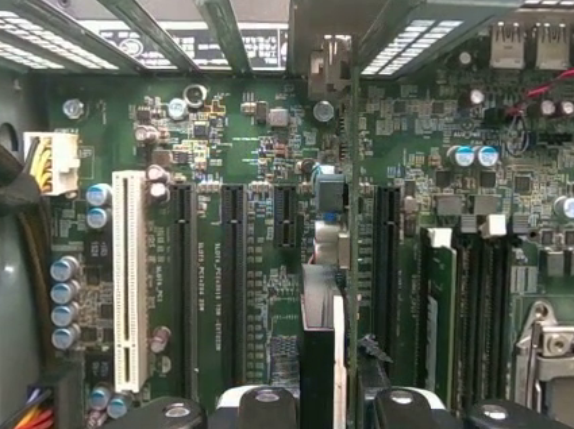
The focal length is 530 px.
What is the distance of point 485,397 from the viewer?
0.224 m

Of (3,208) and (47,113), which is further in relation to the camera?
(47,113)

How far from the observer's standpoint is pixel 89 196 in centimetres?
21.0

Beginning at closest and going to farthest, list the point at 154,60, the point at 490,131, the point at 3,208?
the point at 3,208 → the point at 154,60 → the point at 490,131

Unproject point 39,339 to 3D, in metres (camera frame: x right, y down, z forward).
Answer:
(-0.101, 0.051, 0.222)

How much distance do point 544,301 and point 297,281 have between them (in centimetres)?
10.5

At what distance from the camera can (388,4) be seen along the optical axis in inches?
4.38

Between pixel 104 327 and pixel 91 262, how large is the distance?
0.090 feet

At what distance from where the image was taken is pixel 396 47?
15.2 cm

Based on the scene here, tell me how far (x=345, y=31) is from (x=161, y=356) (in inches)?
5.97

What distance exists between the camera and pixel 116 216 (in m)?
0.206

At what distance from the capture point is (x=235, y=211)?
0.707 ft

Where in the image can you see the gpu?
(322, 379)

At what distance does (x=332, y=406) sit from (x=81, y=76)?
16.2 cm

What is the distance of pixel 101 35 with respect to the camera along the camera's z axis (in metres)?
0.149

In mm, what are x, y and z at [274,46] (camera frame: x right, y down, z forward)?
(-5, -68, 211)

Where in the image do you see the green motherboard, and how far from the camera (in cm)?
[259, 306], 22.2 cm

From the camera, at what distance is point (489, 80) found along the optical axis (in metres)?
0.208

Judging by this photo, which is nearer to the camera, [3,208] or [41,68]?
[3,208]
